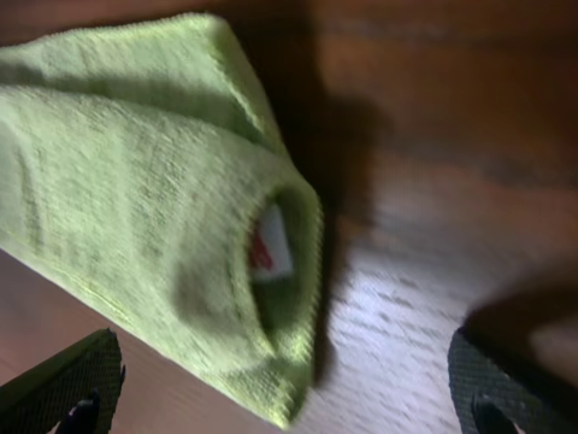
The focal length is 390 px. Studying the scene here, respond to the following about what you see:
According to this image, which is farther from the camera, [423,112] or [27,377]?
[423,112]

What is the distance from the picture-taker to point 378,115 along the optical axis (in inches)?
3.72

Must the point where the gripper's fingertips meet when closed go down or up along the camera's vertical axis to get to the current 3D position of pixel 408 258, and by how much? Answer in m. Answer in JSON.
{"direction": "up", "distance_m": 0.024}

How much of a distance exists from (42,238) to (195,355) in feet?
0.348

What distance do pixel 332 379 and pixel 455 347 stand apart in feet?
0.141

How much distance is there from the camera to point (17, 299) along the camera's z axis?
0.269 metres

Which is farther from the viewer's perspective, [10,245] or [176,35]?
[10,245]

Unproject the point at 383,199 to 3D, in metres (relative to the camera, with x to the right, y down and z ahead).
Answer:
(0.024, -0.004, 0.099)

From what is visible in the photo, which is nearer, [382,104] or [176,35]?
[382,104]

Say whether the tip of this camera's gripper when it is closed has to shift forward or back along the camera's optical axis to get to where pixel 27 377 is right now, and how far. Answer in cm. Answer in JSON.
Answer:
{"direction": "back", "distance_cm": 2.7}

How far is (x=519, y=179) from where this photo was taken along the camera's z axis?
8.1 centimetres

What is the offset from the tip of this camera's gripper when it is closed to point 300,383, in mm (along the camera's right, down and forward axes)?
(6, 17, 25)

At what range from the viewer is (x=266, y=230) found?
0.105 meters

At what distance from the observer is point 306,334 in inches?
4.51

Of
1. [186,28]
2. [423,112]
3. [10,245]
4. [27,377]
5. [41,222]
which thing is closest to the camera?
[27,377]

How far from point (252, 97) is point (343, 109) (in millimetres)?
25

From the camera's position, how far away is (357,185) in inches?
4.03

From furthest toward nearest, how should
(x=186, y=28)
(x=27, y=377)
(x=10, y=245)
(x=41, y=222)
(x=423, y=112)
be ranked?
(x=10, y=245), (x=41, y=222), (x=186, y=28), (x=423, y=112), (x=27, y=377)

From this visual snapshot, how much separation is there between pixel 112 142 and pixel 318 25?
0.241ft

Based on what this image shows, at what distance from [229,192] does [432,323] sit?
61mm

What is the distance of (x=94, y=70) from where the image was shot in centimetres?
14.4

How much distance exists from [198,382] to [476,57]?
154 millimetres

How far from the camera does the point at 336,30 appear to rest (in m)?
0.095

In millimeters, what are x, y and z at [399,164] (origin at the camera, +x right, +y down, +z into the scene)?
(27, -13, 95)

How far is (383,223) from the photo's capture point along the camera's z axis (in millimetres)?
101

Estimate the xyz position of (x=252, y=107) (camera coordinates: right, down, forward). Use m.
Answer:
(-0.010, -0.029, 0.104)

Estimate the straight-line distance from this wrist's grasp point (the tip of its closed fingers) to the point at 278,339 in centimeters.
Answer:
2.1
